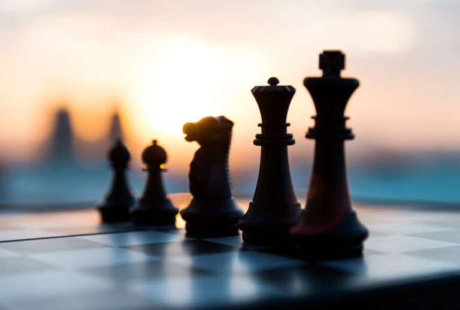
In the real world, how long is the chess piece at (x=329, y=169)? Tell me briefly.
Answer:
0.095 meters.
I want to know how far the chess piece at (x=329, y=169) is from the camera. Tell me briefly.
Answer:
Around 0.415 meters.
